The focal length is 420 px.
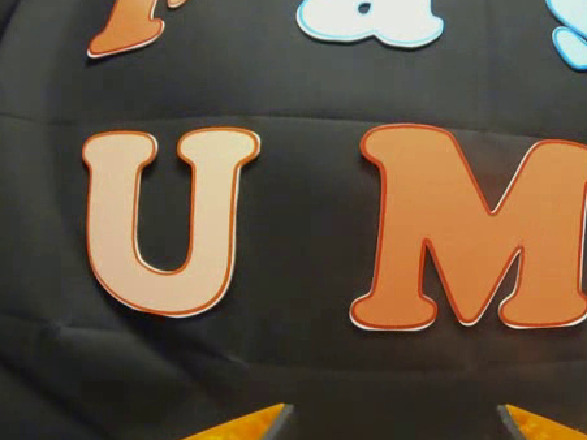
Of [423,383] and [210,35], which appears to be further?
[210,35]

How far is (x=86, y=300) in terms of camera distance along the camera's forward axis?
2.230 feet

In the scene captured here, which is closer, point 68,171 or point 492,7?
point 492,7

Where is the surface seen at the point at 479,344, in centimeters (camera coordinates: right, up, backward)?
(26.9, -21.5, -55.2)

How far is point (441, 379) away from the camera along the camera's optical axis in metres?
0.566

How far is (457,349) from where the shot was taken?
1.831ft

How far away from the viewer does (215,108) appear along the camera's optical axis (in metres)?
0.640

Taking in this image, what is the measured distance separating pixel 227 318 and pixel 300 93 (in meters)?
0.402

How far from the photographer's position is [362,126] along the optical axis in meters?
0.587

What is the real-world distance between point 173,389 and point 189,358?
0.297 ft

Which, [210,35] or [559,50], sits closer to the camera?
[559,50]

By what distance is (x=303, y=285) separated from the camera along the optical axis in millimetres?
594

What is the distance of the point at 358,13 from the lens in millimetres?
604

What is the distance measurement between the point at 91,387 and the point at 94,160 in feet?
1.544

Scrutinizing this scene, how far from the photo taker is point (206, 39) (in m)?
0.659

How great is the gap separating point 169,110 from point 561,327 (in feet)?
2.447

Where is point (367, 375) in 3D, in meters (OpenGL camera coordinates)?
(0.102, -0.267, -0.582)

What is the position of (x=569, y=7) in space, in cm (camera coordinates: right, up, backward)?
(46.7, 44.4, -53.3)

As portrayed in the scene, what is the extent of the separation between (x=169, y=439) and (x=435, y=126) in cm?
79.1

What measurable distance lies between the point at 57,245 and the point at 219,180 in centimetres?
35.4

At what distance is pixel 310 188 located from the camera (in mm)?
596
